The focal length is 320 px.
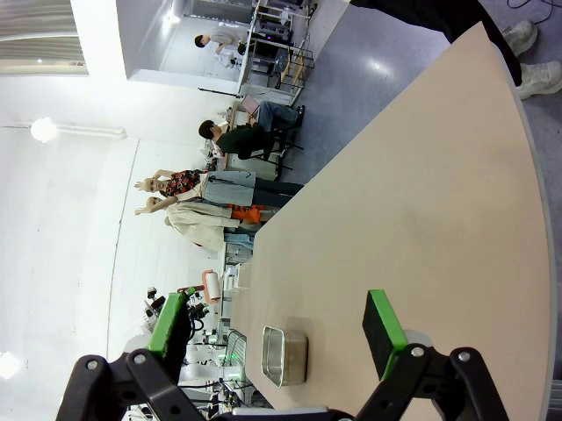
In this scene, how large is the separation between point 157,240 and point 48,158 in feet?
8.212

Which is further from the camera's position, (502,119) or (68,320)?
(68,320)

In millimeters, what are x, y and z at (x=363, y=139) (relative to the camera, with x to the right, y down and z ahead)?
(140, -131, 531)

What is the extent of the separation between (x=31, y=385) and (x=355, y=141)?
18.707 feet

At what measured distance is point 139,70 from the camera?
4097 millimetres

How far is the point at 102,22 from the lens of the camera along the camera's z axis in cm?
288.8

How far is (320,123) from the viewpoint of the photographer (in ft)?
10.312

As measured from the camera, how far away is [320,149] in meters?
3.065

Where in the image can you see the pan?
(282, 355)

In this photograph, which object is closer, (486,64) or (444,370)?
(444,370)

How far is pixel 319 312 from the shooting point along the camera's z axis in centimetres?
60.7

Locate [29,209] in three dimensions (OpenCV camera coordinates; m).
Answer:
(-4.146, -0.100, 4.052)

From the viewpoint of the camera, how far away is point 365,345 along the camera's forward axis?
42.3 centimetres

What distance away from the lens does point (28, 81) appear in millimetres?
3562

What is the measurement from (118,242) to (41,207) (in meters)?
1.549

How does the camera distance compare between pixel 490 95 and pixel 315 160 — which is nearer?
pixel 490 95

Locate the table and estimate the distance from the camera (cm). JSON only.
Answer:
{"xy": [421, 193], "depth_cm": 36.7}

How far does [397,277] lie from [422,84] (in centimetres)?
26.2

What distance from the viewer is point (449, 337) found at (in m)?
0.283
